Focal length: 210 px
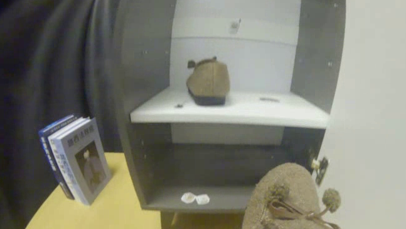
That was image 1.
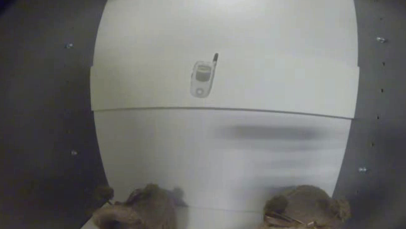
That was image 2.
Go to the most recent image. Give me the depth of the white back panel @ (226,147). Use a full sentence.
From where the picture was taken, the white back panel @ (226,147) is about 23.9 cm away.
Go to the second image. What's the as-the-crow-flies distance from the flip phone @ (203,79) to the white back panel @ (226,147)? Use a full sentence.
The flip phone @ (203,79) and the white back panel @ (226,147) sit about 9.6 cm from each other.
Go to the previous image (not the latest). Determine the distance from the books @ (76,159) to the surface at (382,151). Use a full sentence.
Measured point to point, the books @ (76,159) and the surface at (382,151) are 63.8 cm apart.
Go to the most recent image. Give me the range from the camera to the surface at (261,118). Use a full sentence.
The range from the camera to the surface at (261,118) is 22.2 cm.
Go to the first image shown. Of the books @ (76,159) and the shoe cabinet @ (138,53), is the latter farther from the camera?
No
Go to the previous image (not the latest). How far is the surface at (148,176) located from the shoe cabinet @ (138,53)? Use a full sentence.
The surface at (148,176) and the shoe cabinet @ (138,53) sit about 26.2 cm from each other.
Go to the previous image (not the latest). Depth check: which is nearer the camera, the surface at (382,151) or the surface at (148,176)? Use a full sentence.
Of the surface at (382,151) and the surface at (148,176), the shallower in depth is the surface at (382,151).
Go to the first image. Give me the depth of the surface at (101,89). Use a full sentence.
From where the picture was taken, the surface at (101,89) is about 79.8 cm away.
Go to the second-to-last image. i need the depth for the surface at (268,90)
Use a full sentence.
Along the camera's viewing axis, the surface at (268,90) is 54.4 cm out.
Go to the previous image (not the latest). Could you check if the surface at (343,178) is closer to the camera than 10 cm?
No
